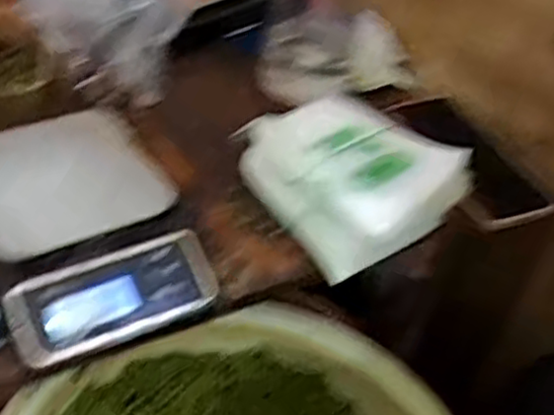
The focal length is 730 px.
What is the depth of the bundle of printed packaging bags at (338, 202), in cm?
61.4
